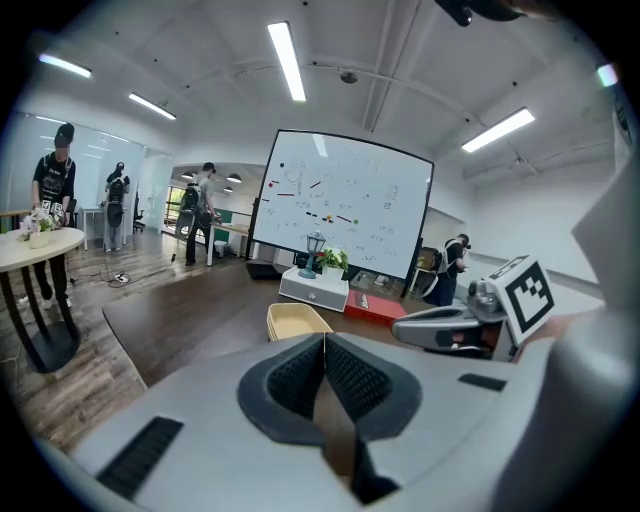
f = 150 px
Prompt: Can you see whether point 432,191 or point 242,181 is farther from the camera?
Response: point 242,181

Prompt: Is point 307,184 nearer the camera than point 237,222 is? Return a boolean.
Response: true

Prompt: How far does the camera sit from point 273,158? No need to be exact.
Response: 99 cm

